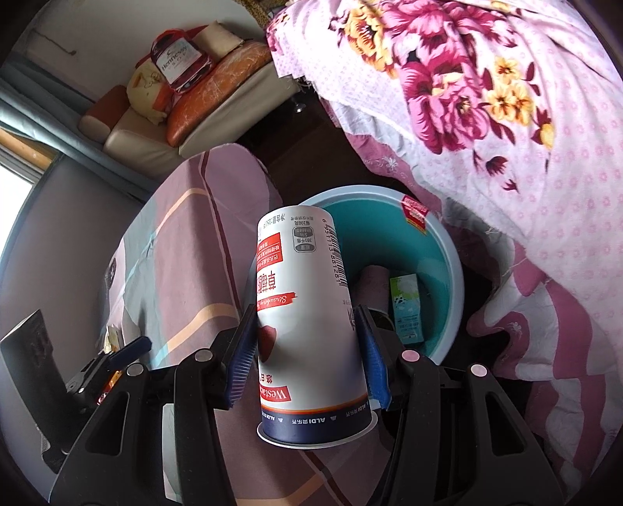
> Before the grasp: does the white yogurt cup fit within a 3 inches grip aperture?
yes
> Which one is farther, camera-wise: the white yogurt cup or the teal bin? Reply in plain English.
The teal bin is deeper.
